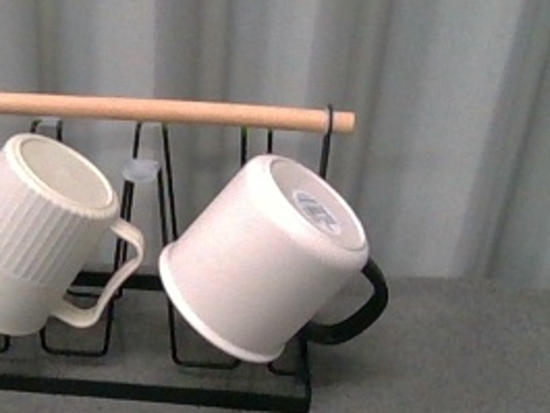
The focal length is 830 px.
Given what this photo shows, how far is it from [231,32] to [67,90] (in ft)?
0.43

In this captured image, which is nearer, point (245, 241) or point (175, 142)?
point (245, 241)

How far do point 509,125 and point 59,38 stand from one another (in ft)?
1.14

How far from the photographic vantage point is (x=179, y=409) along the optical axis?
1.701ft

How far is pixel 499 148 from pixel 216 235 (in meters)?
0.30

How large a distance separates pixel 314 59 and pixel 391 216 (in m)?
0.16

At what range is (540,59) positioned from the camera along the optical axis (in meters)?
0.67

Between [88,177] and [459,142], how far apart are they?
0.31 m

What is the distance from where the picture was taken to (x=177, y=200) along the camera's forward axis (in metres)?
0.56

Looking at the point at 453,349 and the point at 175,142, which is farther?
the point at 453,349

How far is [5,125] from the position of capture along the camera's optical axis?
0.53 metres

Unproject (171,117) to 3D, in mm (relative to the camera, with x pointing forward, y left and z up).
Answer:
(503, 64, 54)

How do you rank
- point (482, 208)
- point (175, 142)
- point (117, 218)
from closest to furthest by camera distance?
point (117, 218) < point (175, 142) < point (482, 208)

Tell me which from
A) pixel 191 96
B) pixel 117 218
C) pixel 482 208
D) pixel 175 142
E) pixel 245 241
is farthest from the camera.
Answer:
pixel 482 208

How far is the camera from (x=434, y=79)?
2.148 ft

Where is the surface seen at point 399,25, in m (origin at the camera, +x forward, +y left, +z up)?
(0.654, -0.090, 0.135)

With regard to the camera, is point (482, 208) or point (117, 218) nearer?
point (117, 218)

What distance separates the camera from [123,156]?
0.55 metres

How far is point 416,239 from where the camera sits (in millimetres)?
711

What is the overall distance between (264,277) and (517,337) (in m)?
0.27

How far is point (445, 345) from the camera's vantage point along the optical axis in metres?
0.62

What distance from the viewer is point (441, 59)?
0.65 metres

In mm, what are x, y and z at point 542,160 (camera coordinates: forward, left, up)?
(713, -211, 36)
